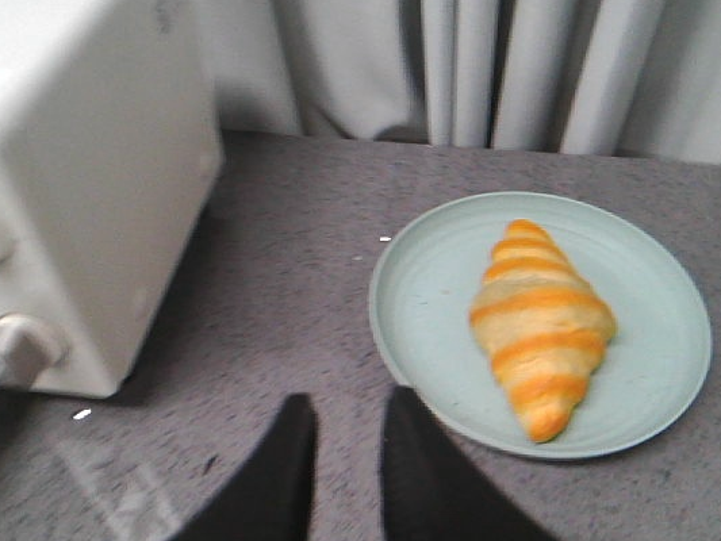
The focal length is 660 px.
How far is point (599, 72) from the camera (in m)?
0.484
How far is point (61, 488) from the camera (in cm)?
36.1
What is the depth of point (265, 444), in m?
0.092
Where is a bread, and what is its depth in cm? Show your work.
Position in the image: (543, 326)
Endpoints: (486, 272), (586, 392)
Apparent size = √((586 − 486)² + (392 − 272)²) = 156 px
Real size ≈ 9.1 cm
Distance from the camera = focal length × real size / apparent size = 660 × 9.1 / 156 = 38.5 cm
